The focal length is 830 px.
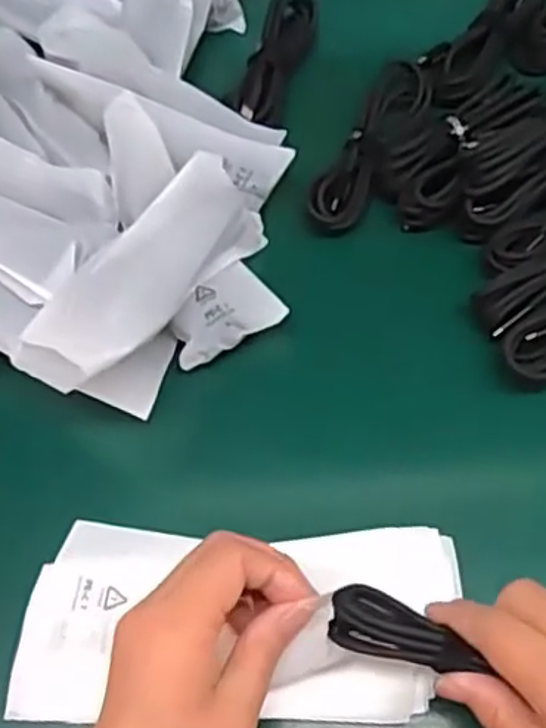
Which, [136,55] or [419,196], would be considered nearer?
[419,196]

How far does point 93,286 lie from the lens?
16.05 inches

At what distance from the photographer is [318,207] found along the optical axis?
47.5 cm

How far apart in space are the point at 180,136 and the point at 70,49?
0.331 ft

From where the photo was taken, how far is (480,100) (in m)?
0.496

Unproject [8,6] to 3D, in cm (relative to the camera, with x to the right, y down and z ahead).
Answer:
(-16.0, -21.5, 55.3)

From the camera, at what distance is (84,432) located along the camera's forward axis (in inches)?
17.34

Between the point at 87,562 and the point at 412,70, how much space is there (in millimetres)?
333

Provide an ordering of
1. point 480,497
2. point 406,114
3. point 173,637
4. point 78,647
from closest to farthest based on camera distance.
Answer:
point 173,637 < point 78,647 < point 480,497 < point 406,114

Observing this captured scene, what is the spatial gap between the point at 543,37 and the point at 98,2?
26.9cm

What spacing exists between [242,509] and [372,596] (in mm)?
114

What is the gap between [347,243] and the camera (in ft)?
1.514

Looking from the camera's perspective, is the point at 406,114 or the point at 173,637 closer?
the point at 173,637

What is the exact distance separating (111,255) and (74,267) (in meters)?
0.021

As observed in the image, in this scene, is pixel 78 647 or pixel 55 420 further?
pixel 55 420

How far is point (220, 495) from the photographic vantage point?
1.425 ft

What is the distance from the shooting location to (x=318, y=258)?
1.510ft

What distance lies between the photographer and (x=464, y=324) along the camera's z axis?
1.465 feet

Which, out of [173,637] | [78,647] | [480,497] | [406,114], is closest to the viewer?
[173,637]

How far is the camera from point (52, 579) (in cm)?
39.6

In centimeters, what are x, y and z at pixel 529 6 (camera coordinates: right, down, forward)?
(15.9, -21.9, 53.2)

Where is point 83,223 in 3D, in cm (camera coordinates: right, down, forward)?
(-9.5, -6.9, 44.1)
